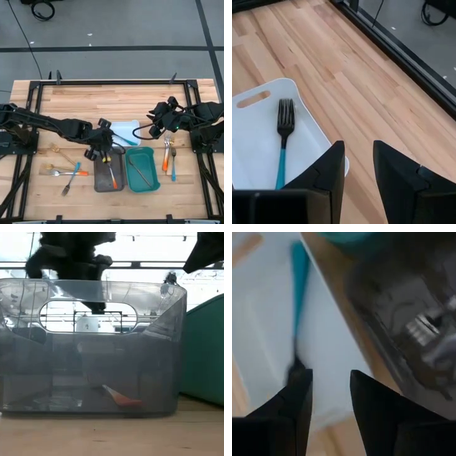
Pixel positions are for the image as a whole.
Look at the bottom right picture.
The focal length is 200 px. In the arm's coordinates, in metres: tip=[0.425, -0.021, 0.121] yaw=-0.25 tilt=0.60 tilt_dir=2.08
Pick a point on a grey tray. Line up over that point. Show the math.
Grey tray: pixel (377, 300)
Spot straight below the gripper: (373, 370)
Gap right in the image ~ 0.008 m
Gap up in the image ~ 0.072 m
Image right, in the arm's axes = (cos(yaw), sin(yaw)) = (cos(-0.25), sin(-0.25)) = (0.969, -0.247)
Image up, in the arm's axes = (-sin(yaw), cos(yaw)) = (0.247, 0.969)
Move = gap right * image right + gap up * image up = 0.008 * (0.969, -0.247) + 0.072 * (0.247, 0.969) = (0.026, 0.068) m
New position = tip + move = (0.425, -0.021) + (0.026, 0.068) = (0.451, 0.047) m
Length of the move = sqrt(0.026**2 + 0.068**2) = 0.073 m
Lined up to begin with (within 0.02 m)? 0.073 >= 0.02, so no
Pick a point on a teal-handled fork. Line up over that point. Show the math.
Teal-handled fork: pixel (298, 275)
Spot straight below the gripper: (373, 370)
Gap right in the image ~ -0.080 m
Gap up in the image ~ 0.113 m
Image right, in the arm's axes = (cos(yaw), sin(yaw)) = (cos(-0.25), sin(-0.25)) = (0.969, -0.247)
Image up, in the arm's axes = (-sin(yaw), cos(yaw)) = (0.247, 0.969)
Move = gap right * image right + gap up * image up = -0.080 * (0.969, -0.247) + 0.113 * (0.247, 0.969) = (-0.050, 0.129) m
New position = tip + move = (0.425, -0.021) + (-0.050, 0.129) = (0.375, 0.108) m
Length of the move = sqrt((-0.050)**2 + 0.129**2) = 0.138 m
Lined up to begin with (within 0.02 m)? 0.138 >= 0.02, so no
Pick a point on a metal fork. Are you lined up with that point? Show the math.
Metal fork: pixel (453, 300)
Spot straight below the gripper: (373, 370)
Gap right in the image ~ 0.075 m
Gap up in the image ~ 0.065 m
Image right, in the arm's axes = (cos(yaw), sin(yaw)) = (cos(-0.25), sin(-0.25)) = (0.969, -0.247)
Image up, in the arm's axes = (-sin(yaw), cos(yaw)) = (0.247, 0.969)
Move = gap right * image right + gap up * image up = 0.075 * (0.969, -0.247) + 0.065 * (0.247, 0.969) = (0.089, 0.044) m
New position = tip + move = (0.425, -0.021) + (0.089, 0.044) = (0.514, 0.023) m
Length of the move = sqrt(0.089**2 + 0.044**2) = 0.099 m
Lined up (within 0.02 m)? 0.099 >= 0.02, so no
